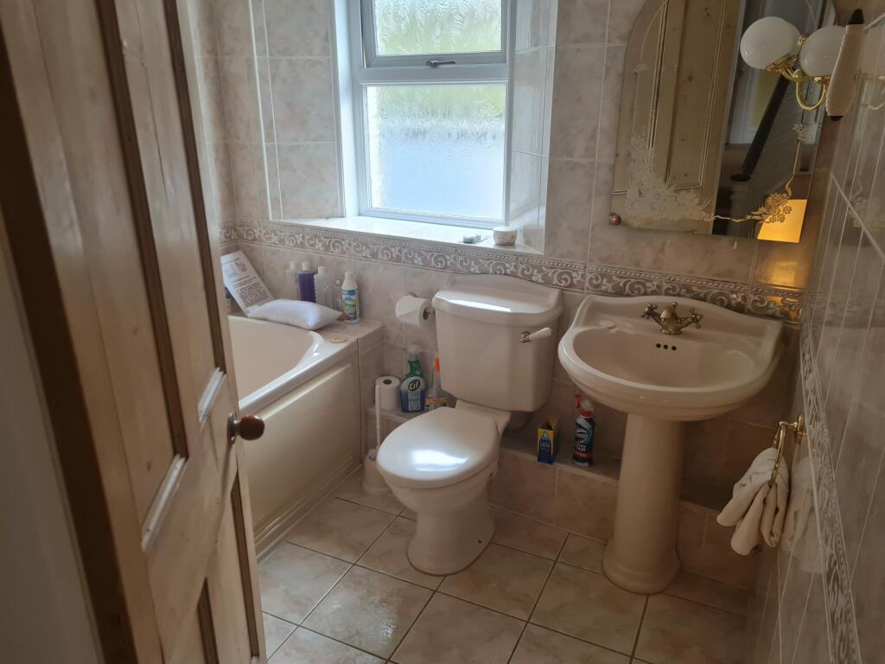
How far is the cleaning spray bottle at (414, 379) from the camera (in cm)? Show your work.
Opposite edges: (412, 345), (412, 413)
Real size ≈ 26.3 cm
Apparent size = 413 − 345 = 68 px
Focal length ≈ 660 px
Depth = focal length × real size ÷ apparent size = 660 × 26.3 ÷ 68 = 255.3 cm
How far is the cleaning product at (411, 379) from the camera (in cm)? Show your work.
Opposite edges: (412, 345), (412, 413)
Real size ≈ 26.1 cm
Apparent size = 413 − 345 = 68 px
Depth = focal length × real size ÷ apparent size = 660 × 26.1 ÷ 68 = 253.3 cm
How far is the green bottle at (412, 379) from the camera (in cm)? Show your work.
Opposite edges: (412, 345), (412, 413)
Real size ≈ 26.3 cm
Apparent size = 413 − 345 = 68 px
Depth = focal length × real size ÷ apparent size = 660 × 26.3 ÷ 68 = 255.3 cm
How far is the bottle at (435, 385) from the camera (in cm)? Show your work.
Opposite edges: (436, 357), (436, 408)
Real size ≈ 20.4 cm
Apparent size = 408 − 357 = 51 px
Depth = focal length × real size ÷ apparent size = 660 × 20.4 ÷ 51 = 264.0 cm
